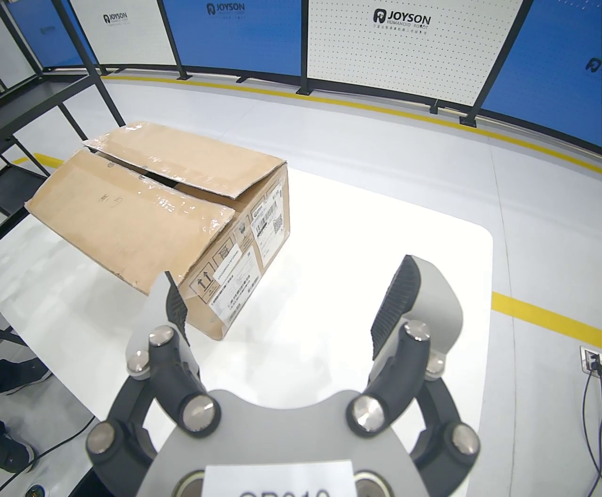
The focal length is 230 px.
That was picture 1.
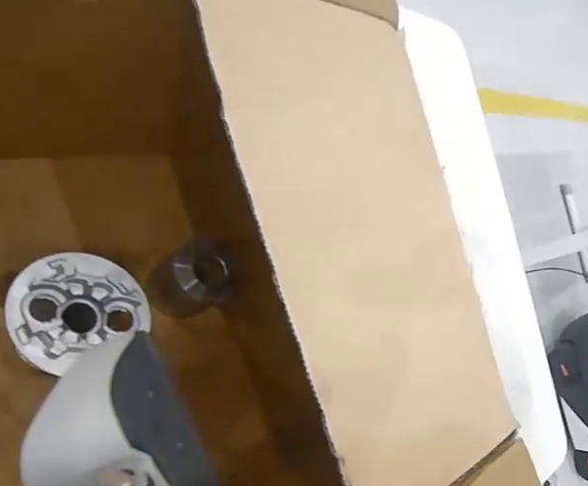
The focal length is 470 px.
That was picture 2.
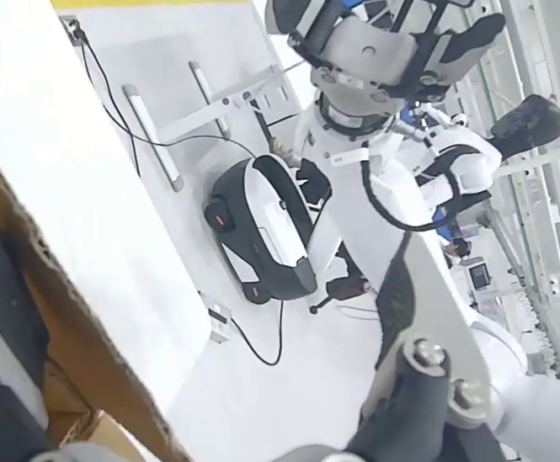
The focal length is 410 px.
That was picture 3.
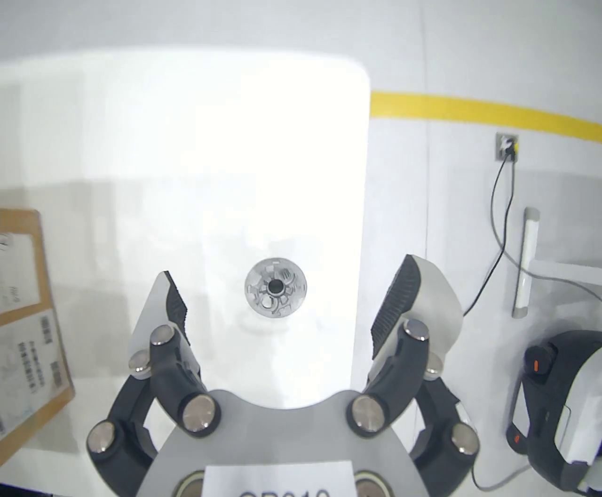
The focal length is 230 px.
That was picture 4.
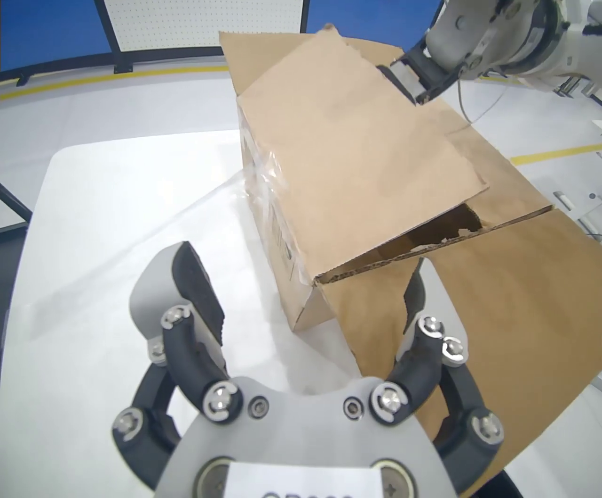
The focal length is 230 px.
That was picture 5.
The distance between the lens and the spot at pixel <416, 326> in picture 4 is 0.07 metres.
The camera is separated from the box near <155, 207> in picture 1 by 0.28 metres.
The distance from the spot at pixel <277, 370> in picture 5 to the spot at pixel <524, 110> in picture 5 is 4.01 metres.
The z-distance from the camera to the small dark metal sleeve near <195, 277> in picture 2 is 0.28 metres.
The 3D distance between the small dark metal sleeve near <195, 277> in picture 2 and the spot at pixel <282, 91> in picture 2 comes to 0.12 metres.
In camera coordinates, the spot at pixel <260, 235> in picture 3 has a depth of 1.78 metres.
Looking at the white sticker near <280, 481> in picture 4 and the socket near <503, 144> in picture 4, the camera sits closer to the white sticker.
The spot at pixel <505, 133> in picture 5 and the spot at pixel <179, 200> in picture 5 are 2.96 metres apart.
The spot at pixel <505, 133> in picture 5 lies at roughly 2.07 metres from the camera.
